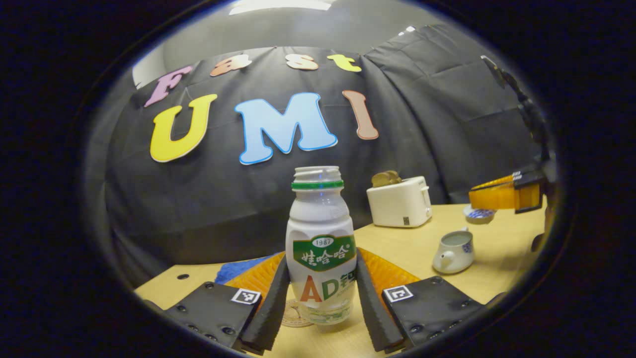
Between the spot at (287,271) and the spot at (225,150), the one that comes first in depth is the spot at (287,271).
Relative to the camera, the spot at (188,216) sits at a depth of four hundred twenty-five millimetres.
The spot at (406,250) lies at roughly three hundred thirteen millimetres from the camera.
